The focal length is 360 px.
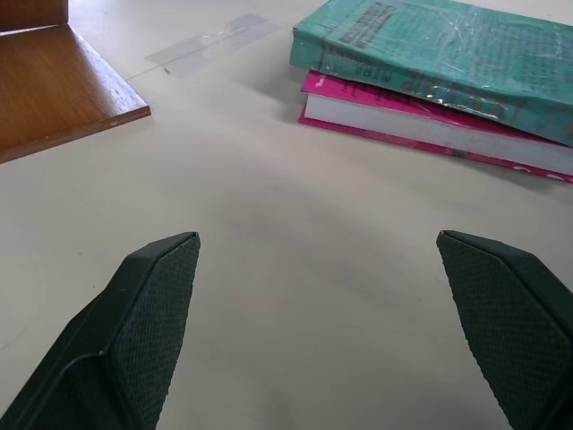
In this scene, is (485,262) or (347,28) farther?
(347,28)

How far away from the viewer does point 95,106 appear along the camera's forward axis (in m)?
0.276

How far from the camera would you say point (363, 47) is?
0.265m

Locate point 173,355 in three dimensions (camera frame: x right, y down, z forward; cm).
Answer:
(-2.6, 3.2, 8.0)

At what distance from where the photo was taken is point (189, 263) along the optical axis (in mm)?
94

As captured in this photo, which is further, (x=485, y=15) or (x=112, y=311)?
(x=485, y=15)

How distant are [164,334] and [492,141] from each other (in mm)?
267

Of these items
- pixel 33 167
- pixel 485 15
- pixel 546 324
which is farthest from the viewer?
pixel 485 15

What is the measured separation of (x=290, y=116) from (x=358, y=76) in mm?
61

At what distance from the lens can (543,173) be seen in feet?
0.855

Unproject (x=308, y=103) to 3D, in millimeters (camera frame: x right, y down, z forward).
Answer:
(17, -88, 275)

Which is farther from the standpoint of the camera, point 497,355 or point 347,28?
point 347,28

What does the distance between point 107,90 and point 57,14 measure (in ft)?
0.448

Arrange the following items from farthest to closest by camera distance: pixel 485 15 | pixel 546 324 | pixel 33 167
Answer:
pixel 485 15 > pixel 33 167 > pixel 546 324

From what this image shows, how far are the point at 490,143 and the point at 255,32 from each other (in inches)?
10.87

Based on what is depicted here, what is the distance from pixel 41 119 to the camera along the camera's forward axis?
26.0cm

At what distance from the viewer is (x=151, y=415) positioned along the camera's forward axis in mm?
67

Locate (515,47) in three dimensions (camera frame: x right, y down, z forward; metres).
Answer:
(0.189, -0.140, 0.288)

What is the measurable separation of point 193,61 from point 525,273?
346 millimetres

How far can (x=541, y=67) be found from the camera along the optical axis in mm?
265

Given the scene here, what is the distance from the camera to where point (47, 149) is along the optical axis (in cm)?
24.8

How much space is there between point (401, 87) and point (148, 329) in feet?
0.832

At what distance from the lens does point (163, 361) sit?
73mm
